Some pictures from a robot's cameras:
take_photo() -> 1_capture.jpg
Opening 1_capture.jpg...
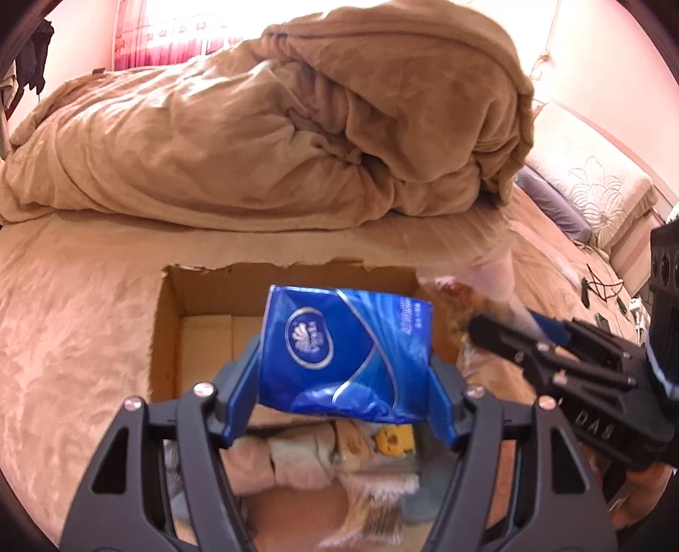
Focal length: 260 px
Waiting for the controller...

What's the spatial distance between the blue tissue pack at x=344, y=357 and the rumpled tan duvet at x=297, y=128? 323 millimeters
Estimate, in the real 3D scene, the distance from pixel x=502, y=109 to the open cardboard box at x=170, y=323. 433 millimeters
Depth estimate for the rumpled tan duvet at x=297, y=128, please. 314 millimeters
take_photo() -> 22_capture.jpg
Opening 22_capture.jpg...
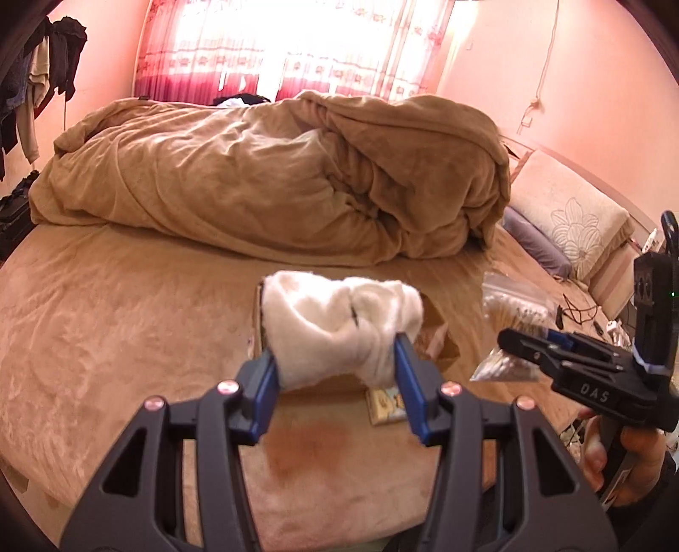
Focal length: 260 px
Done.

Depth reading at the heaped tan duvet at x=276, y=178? 395 millimeters
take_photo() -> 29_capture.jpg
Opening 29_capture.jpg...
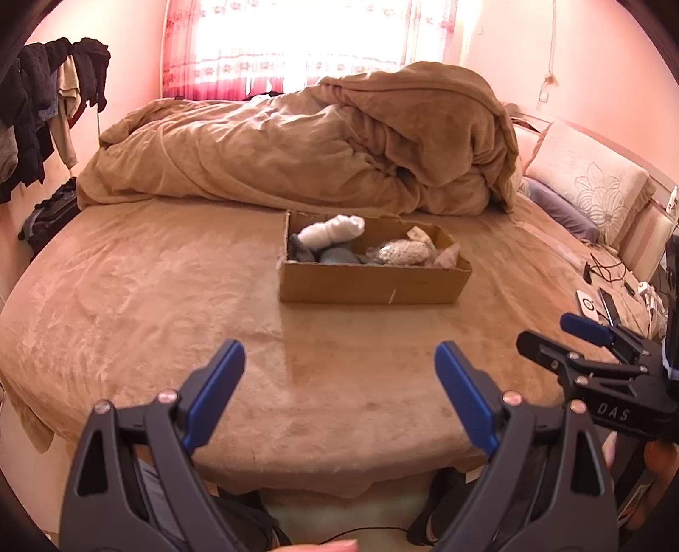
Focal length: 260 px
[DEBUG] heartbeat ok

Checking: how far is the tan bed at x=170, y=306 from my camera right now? 288 millimeters
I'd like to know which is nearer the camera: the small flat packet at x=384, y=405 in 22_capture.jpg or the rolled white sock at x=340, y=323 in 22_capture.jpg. the rolled white sock
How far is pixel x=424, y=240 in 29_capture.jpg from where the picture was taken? 370 millimeters
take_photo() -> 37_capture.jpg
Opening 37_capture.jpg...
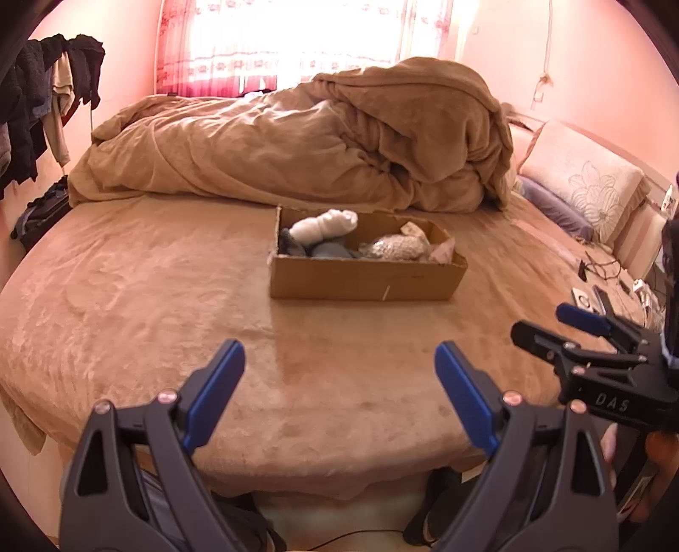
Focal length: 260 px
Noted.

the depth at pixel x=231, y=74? 1896 millimeters
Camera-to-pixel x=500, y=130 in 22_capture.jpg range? 1539 millimeters
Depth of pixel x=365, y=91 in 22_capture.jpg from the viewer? 2207 millimeters
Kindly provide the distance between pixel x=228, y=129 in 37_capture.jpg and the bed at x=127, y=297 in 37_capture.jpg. 397 millimeters
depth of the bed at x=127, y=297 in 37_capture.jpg 263 millimeters
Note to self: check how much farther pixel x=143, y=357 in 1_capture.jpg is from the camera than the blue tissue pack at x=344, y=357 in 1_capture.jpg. 91 millimeters
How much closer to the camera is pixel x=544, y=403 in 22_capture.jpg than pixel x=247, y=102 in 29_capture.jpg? 361 millimeters
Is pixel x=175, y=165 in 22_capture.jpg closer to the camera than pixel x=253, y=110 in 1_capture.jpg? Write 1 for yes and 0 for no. 0
